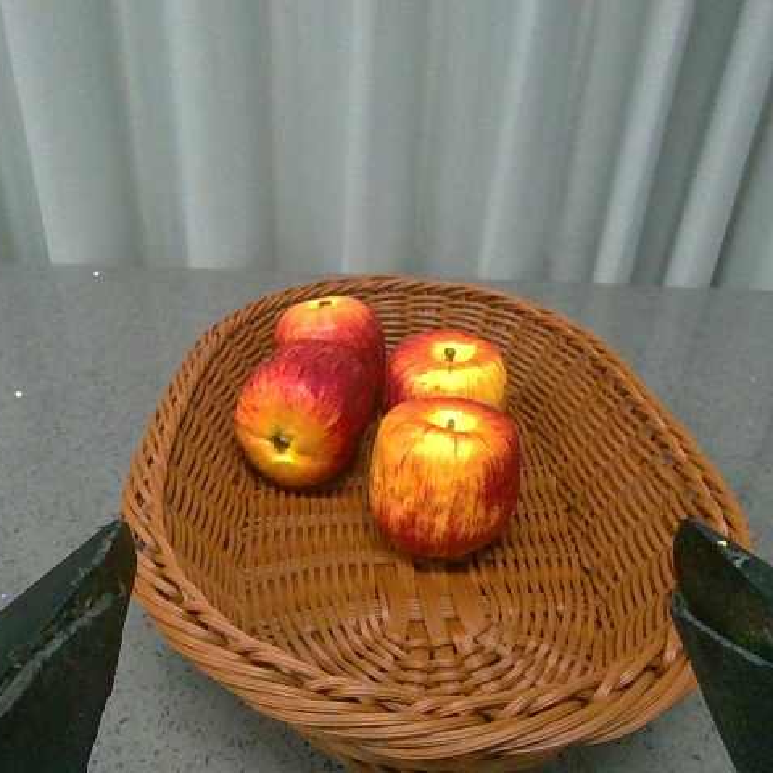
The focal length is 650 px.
Given the gripper's current pointing direction, how far ahead of the fingertips is the apple basket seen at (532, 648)? 8.8 centimeters more.
by how far is the apple basket above or below the gripper axis in the wrist cam image Estimate: 13.9 centimeters down.
How far is the apple basket laterally from where the fingertips are? From here, 6.7 centimeters right.
